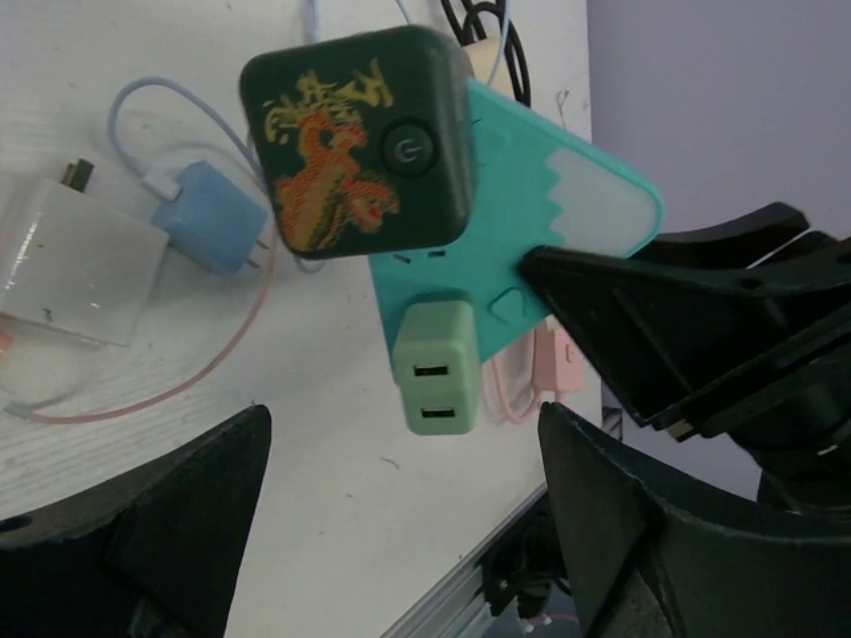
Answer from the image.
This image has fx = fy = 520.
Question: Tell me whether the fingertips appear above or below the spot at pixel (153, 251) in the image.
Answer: Below.

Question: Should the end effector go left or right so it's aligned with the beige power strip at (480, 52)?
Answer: Right.

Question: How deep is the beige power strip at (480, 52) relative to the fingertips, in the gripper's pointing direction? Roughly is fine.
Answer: Approx. 13 inches.

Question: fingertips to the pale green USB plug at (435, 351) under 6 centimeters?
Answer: Yep.

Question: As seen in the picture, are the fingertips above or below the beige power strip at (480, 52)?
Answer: Below.

